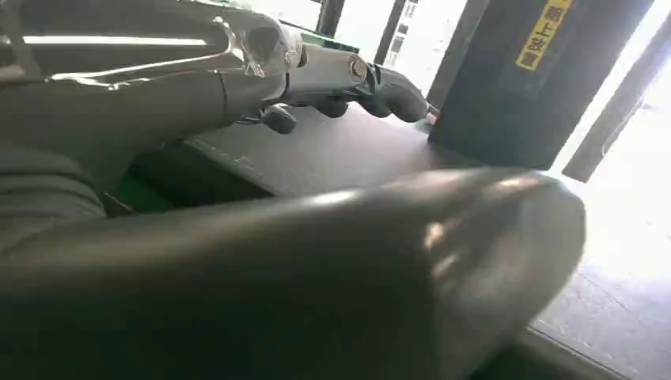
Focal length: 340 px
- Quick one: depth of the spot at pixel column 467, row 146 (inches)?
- 15.7 in.
